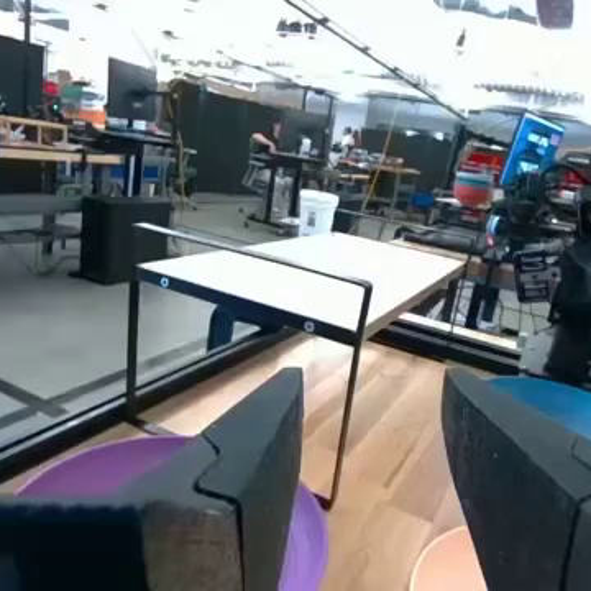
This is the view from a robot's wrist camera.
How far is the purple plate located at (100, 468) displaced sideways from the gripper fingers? Just about 176 millimeters left.
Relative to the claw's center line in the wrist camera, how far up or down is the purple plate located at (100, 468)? 187 millimeters down in the wrist view.
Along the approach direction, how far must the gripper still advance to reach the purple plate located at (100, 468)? 217 millimeters in the pointing direction.
